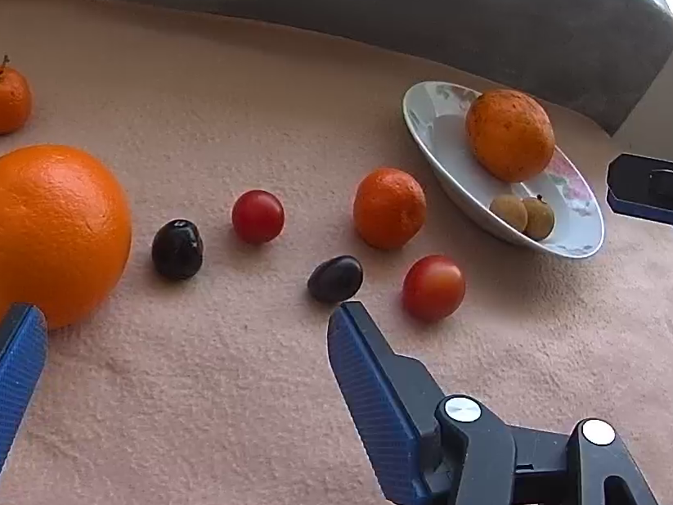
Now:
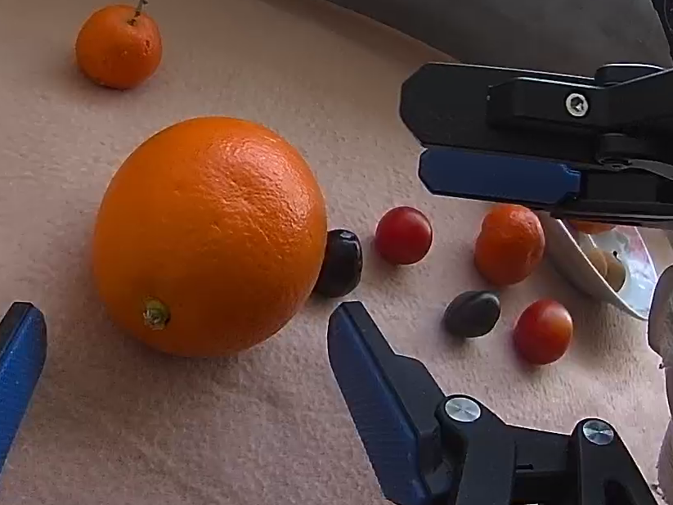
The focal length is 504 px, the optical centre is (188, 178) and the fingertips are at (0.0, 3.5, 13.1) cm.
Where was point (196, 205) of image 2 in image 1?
out of view
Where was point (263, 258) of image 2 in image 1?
[40, 247]
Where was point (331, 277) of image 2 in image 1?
[178, 262]
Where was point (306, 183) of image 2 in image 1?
[97, 185]
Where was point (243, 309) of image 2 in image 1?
[35, 288]
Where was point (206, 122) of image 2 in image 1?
[18, 151]
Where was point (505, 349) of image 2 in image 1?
[392, 310]
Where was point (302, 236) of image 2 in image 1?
[74, 227]
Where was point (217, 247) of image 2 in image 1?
[2, 243]
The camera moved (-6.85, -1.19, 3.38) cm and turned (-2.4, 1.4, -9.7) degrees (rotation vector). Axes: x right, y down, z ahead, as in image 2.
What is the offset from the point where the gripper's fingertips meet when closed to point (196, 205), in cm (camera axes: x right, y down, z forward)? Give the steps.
In image 1: out of view, so can't triangulate
Depth ≈ 11.4 cm
Right of the camera = (x - centre x) × depth / focal length = (196 - 188) × 11.4 / 504 = 0.2 cm
Down from the camera = (y - centre y) × depth / focal length = (205 - 178) × 11.4 / 504 = 0.6 cm
From the fingertips = (right, down, depth) - fingertips = (0.2, 0.6, 11.4) - (0.0, 3.5, 13.1) = (0.2, -2.9, -1.7) cm
If I closed now, would that point be between the fingertips? no
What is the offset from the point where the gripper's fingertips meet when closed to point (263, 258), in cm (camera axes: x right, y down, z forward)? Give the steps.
In image 1: (40, 247)
Lens distortion: small
Without the rotation = (40, 247) rotated by (2.4, -1.4, 9.7) degrees = (19, 199)
Disparity in x = 19 - 263 = -244 px
Pixels from centre = 19 - 188 = -169 px
Depth = (focal length × move right - pixels from centre × move ahead) / disparity = (504 × (-6.85) - (-169) × 3.38) / (-244) = (-3452.4 - (-571.22)) / (-244) = -2881.18 / (-244) = 11.8 cm
Right of the camera = (x - centre x) × depth / focal length = (263 - 188) × 11.8 / 504 = 1.8 cm
Down from the camera = (y - centre y) × depth / focal length = (258 - 178) × 11.8 / 504 = 1.9 cm
From the fingertips = (right, down, depth) - fingertips = (1.8, 1.9, 11.8) - (0.0, 3.5, 13.1) = (1.8, -1.6, -1.3) cm
If I closed now, would that point be between the fingertips? no
